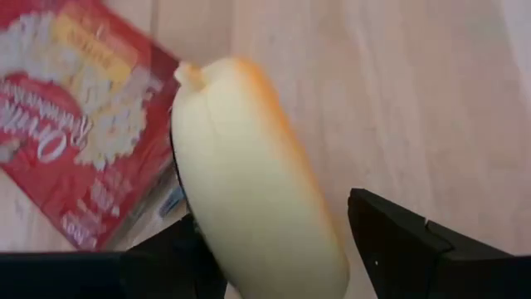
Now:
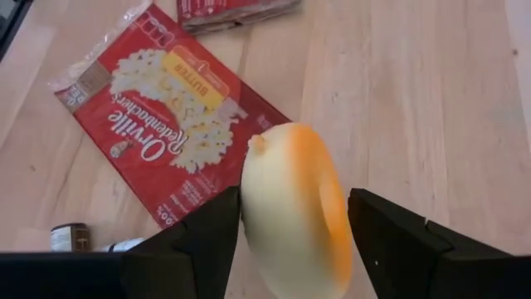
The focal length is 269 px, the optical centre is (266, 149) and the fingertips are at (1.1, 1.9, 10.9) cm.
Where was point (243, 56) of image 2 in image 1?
[155, 9]
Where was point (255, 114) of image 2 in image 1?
[171, 83]
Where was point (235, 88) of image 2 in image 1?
[145, 52]
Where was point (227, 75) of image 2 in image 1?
[134, 35]
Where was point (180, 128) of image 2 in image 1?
[83, 113]
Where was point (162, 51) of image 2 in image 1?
[49, 14]
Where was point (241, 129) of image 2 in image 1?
[156, 106]
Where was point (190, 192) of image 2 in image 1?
[100, 194]
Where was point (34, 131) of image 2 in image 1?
out of view
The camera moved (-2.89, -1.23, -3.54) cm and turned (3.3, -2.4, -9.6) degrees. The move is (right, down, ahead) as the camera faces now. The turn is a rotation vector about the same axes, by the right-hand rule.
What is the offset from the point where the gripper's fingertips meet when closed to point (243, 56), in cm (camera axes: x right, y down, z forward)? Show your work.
Same point in image 1: (155, 9)
Lens distortion: small
Without the rotation = (155, 9) rotated by (-3.3, 2.4, 9.6) degrees = (193, 15)
Parallax in x = 193 - 243 = -50 px
Pixels from centre = 193 - 266 = -73 px
Depth = (focal length · move right - pixels from centre · move ahead) / parallax = (269 · (-2.89) - (-73) · (-3.54)) / (-50) = (-777.41 - 258.42) / (-50) = -1035.83 / (-50) = 20.7 cm
Right of the camera = (x - centre x) · depth / focal length = (243 - 266) · 20.7 / 269 = -1.8 cm
Down from the camera = (y - centre y) · depth / focal length = (56 - 149) · 20.7 / 269 = -7.2 cm
Offset = (right, down, depth) - fingertips = (-1.8, -7.2, 20.7) - (1.1, 1.9, 10.9) = (-2.9, -9.1, 9.8) cm
Would closing now pinch that exact spot? no
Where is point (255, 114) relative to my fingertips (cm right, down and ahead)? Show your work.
Same point in image 1: (171, 83)
Lens distortion: small
Without the rotation = (171, 83) rotated by (-3.3, 2.4, 9.6) degrees = (195, 86)
Parallax in x = 195 - 255 = -60 px
Pixels from centre = 195 - 266 = -71 px
Depth = (focal length · move right - pixels from centre · move ahead) / parallax = (269 · (-2.89) - (-71) · (-3.54)) / (-60) = (-777.41 - 251.34) / (-60) = -1028.75 / (-60) = 17.1 cm
Right of the camera = (x - centre x) · depth / focal length = (255 - 266) · 17.1 / 269 = -0.7 cm
Down from the camera = (y - centre y) · depth / focal length = (114 - 149) · 17.1 / 269 = -2.2 cm
Offset = (right, down, depth) - fingertips = (-0.7, -2.2, 17.1) - (1.1, 1.9, 10.9) = (-1.8, -4.1, 6.2) cm
Would closing now pinch that exact spot? no
